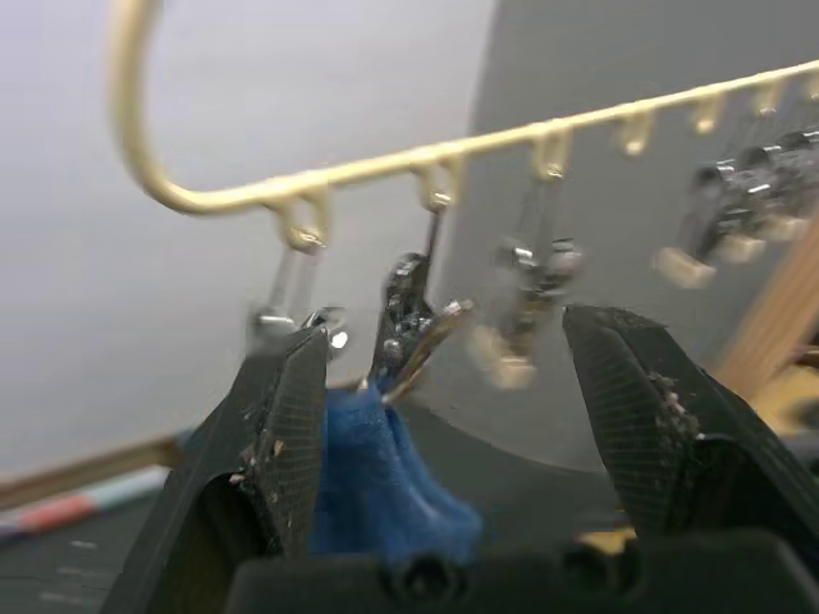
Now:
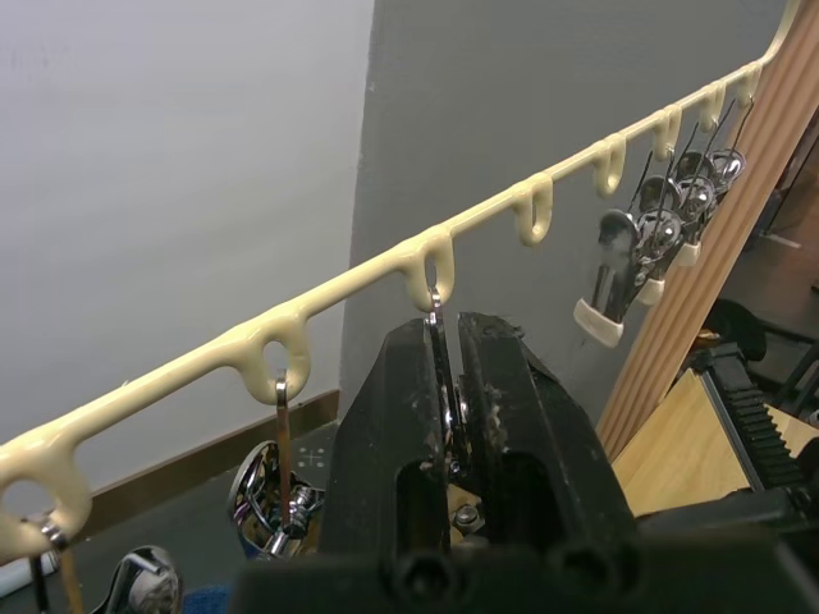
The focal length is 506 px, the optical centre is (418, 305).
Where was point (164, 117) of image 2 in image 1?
[298, 97]
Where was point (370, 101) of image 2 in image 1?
[482, 90]
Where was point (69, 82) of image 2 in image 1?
[225, 64]
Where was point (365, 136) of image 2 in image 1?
[474, 123]
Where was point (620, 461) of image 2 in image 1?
hidden
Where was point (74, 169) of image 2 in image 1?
[221, 140]
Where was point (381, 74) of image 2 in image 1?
[496, 64]
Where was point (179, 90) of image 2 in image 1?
[313, 73]
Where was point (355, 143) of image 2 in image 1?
[463, 130]
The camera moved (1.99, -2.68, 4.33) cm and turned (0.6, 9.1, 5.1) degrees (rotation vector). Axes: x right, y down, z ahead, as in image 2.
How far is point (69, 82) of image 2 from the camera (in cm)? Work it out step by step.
Same point in image 1: (225, 64)
Lens distortion: too large to triangulate
Depth ≈ 58.4 cm
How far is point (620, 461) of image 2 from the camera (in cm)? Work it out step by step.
Same point in image 1: hidden, so can't triangulate
Depth ≈ 41.7 cm
